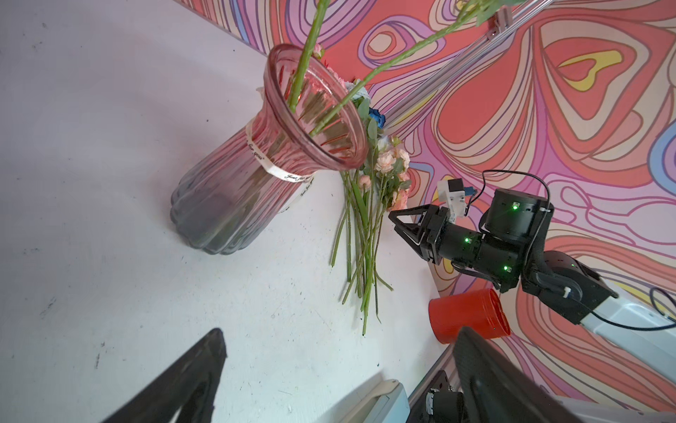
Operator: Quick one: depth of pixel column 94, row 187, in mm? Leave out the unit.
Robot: 231
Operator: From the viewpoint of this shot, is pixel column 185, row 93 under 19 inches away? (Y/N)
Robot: Y
